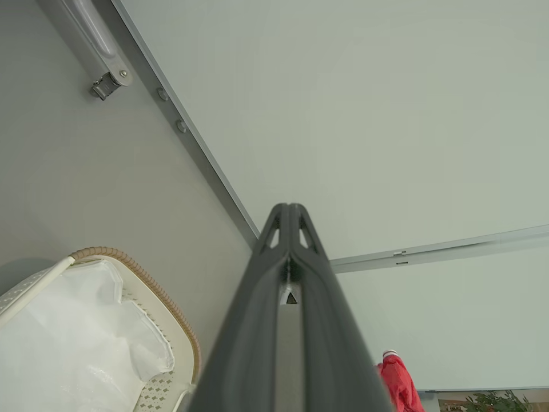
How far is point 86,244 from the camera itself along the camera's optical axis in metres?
0.50

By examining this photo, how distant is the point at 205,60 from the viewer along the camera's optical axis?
61.7cm

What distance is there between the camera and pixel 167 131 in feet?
2.45

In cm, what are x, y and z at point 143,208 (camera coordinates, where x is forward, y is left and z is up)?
(62.7, 29.3, -0.4)

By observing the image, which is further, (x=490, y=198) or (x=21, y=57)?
(x=490, y=198)

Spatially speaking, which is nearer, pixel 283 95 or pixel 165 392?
pixel 165 392

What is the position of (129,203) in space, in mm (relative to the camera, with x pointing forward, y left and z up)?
(598, 308, 5)

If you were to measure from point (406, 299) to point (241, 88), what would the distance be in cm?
89.5

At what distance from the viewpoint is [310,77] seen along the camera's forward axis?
0.60 m

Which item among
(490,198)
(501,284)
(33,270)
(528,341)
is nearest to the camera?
(33,270)

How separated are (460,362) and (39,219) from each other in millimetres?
1540

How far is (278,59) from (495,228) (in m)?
0.73

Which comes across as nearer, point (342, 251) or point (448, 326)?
point (342, 251)

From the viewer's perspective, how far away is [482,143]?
2.000 ft

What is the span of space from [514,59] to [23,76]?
89.2 cm

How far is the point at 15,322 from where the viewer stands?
328 mm

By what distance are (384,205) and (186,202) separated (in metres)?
0.54

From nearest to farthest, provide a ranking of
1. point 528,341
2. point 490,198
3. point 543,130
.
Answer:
point 543,130 < point 490,198 < point 528,341

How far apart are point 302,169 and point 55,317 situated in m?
0.58

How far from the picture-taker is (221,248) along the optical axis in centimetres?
85.0

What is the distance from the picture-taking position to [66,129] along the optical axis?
1.659 ft

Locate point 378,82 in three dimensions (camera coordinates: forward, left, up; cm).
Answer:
(57.7, -22.2, 26.5)

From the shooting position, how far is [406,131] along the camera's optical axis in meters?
0.63
